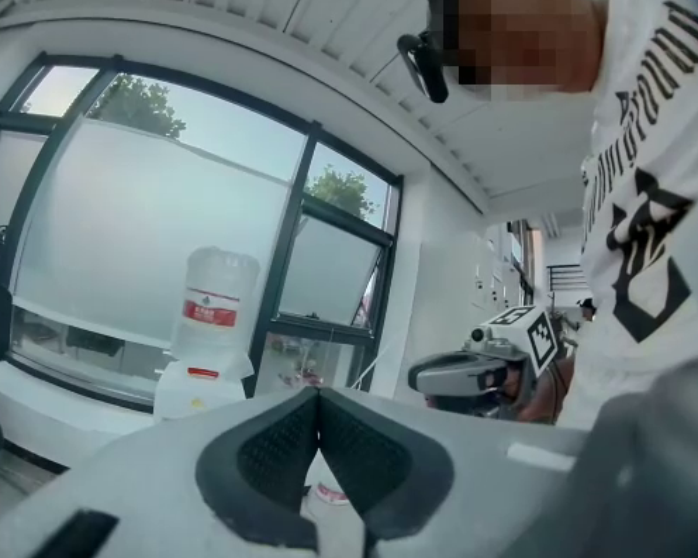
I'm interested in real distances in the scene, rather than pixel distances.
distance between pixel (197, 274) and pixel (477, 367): 0.762 m
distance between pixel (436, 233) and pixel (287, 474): 1.933 m
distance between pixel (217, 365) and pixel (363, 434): 0.751 m
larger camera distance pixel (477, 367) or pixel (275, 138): pixel (275, 138)
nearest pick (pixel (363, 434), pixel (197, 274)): pixel (363, 434)
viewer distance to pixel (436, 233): 1.773 m
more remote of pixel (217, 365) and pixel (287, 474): pixel (217, 365)
